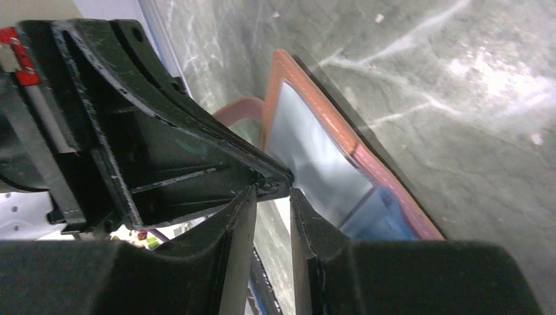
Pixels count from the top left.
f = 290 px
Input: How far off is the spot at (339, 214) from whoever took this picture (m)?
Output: 0.127 m
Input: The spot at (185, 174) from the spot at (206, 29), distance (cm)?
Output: 13.7 cm
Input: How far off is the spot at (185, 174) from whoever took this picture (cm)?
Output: 14.4 cm
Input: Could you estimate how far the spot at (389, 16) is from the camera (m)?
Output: 0.083 m
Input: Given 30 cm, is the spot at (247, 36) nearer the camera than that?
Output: Yep
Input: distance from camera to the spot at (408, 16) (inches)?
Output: 3.1 in
